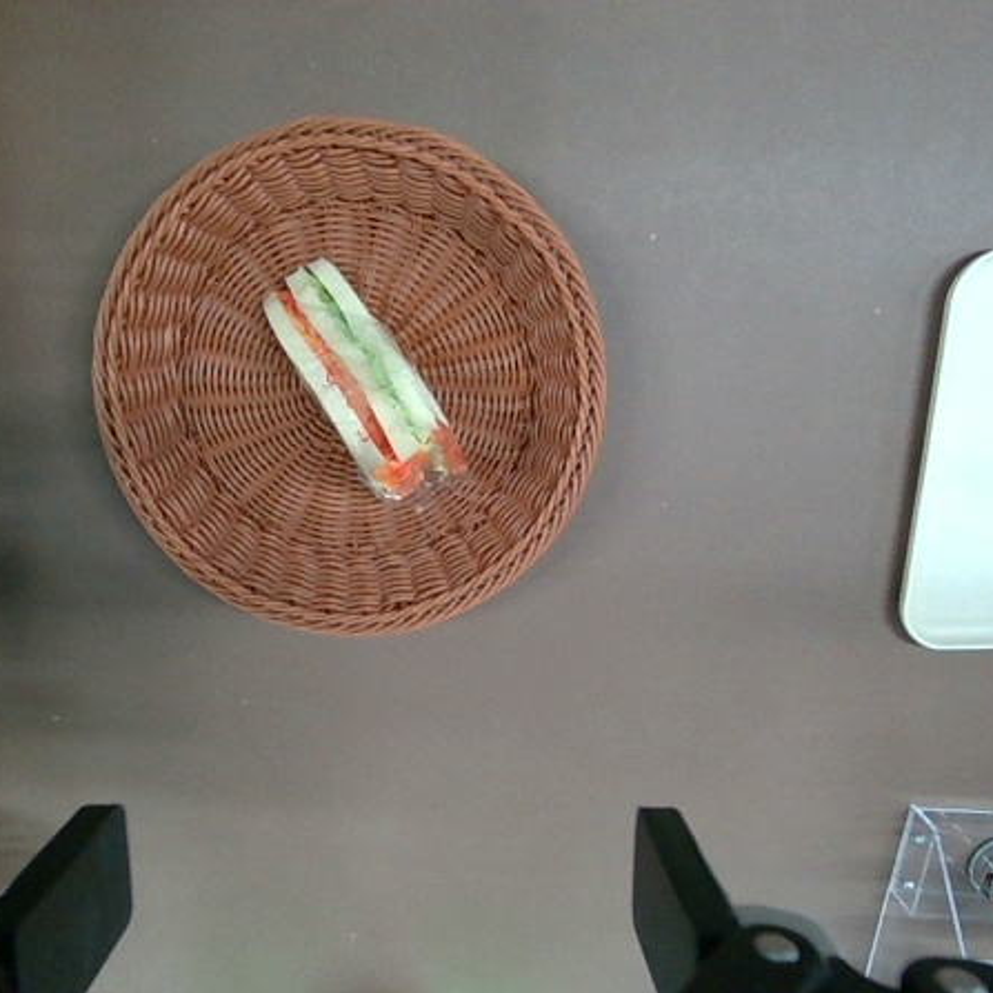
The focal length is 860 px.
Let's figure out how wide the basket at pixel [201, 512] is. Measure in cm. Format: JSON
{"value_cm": 29.3}
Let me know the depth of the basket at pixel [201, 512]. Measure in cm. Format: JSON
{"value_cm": 53.8}
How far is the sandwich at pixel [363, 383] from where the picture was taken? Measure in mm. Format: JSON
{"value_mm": 448}
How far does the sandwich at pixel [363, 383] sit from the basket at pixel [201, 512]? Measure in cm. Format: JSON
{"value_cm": 15.6}
